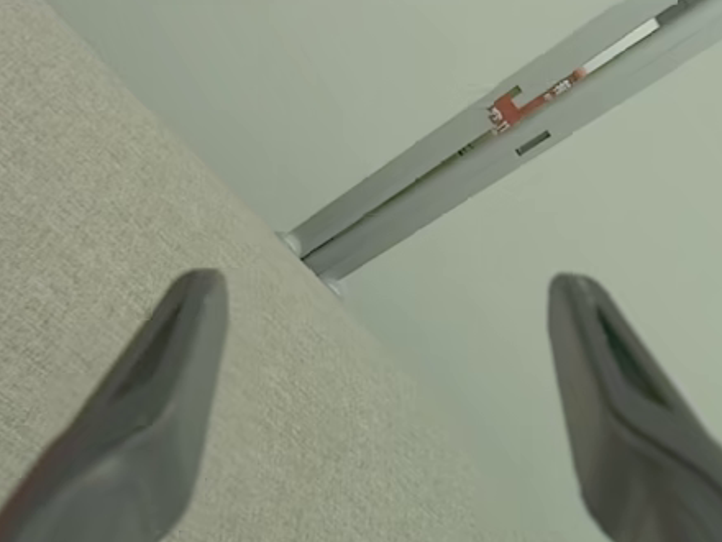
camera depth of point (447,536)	42.6 cm.
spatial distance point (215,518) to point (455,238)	54.6 cm.
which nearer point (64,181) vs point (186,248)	Point (64,181).
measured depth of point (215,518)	28.7 cm.
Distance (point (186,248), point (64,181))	6.7 cm.
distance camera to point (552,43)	69.2 cm.
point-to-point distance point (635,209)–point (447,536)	45.7 cm.
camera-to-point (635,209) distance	77.3 cm.
